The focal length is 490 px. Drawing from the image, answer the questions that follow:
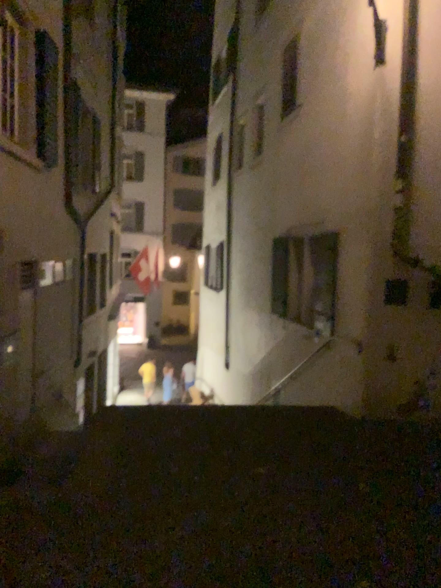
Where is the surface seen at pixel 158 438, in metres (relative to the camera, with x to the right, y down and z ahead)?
(-0.58, 1.44, 4.69)

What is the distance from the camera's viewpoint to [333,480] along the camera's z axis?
3857 mm

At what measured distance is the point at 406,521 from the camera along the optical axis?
3314mm

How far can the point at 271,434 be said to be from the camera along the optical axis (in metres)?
4.87

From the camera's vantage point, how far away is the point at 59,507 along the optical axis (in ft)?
10.8

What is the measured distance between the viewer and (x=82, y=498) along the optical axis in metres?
3.43

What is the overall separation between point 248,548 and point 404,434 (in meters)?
2.60

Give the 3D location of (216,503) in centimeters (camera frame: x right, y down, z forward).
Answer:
(-3, 150, 343)

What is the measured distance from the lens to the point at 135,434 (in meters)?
4.84

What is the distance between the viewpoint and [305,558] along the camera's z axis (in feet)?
9.36

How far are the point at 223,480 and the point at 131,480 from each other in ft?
2.30

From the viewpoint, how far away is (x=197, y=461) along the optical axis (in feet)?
13.5

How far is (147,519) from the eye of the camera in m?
3.19

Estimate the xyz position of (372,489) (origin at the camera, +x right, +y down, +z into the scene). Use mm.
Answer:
(1155, 1528, 3732)
